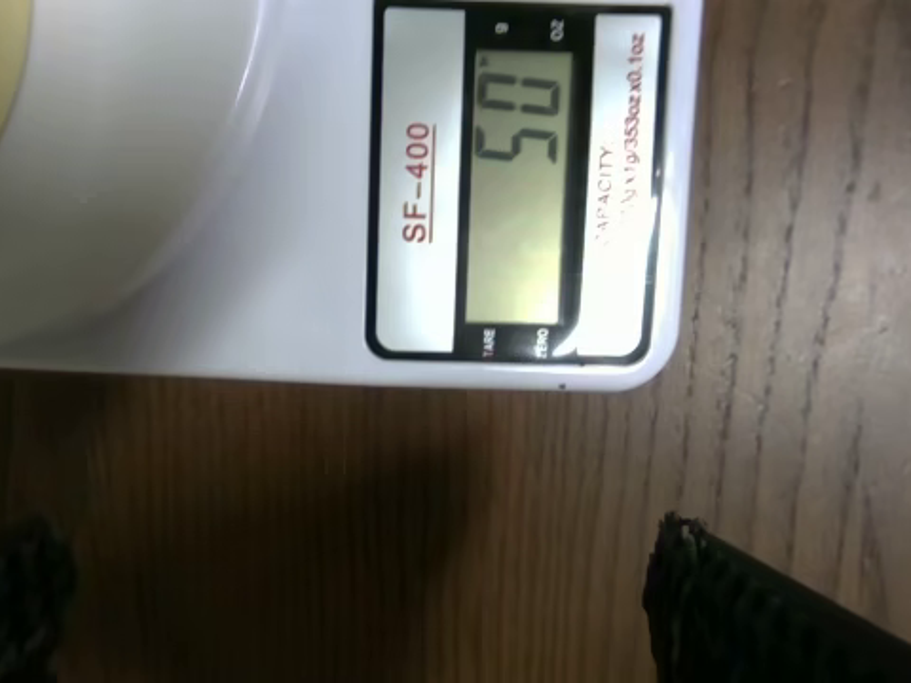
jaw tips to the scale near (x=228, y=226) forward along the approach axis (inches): 1.8
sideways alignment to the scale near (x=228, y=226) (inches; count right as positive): -1.0
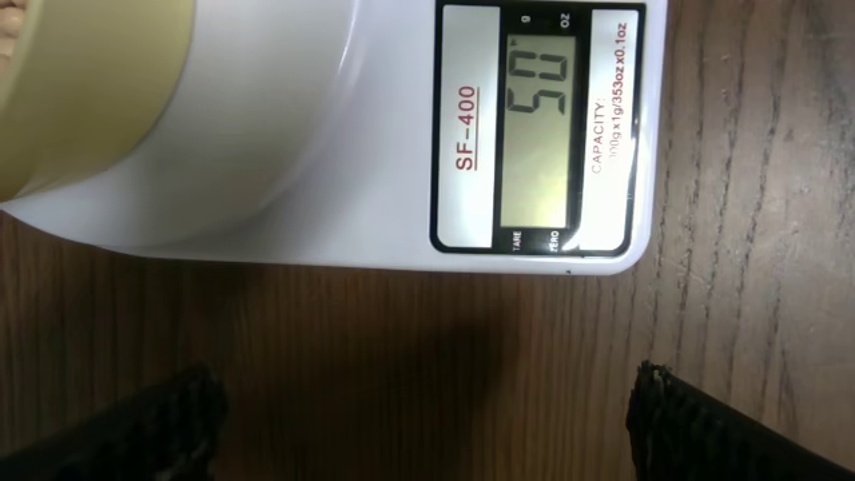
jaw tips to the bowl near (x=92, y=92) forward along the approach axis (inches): 0.5
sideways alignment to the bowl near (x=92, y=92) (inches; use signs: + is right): -2.4
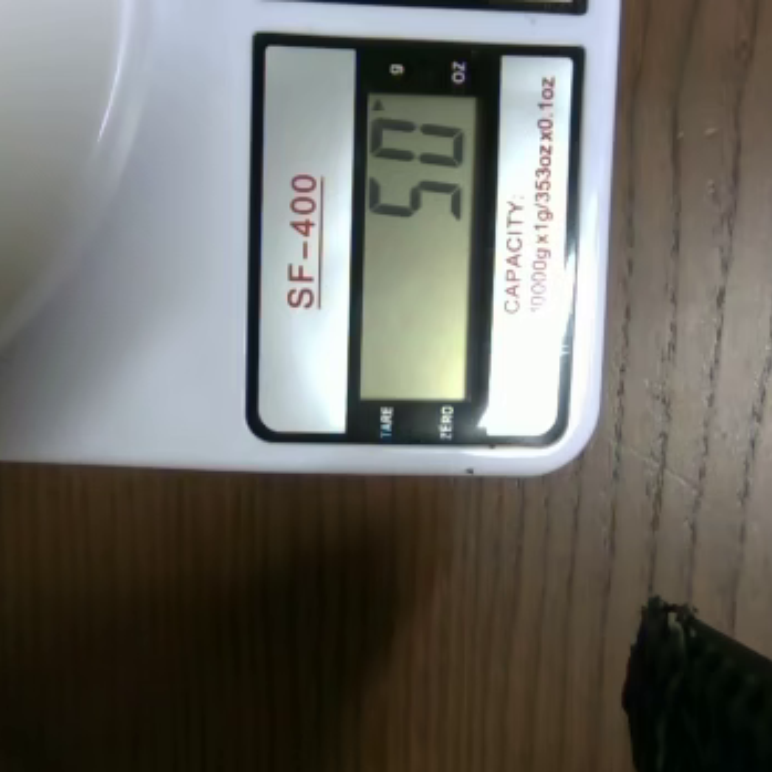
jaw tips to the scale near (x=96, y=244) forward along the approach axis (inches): 1.9
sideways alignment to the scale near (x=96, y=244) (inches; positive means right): -1.3
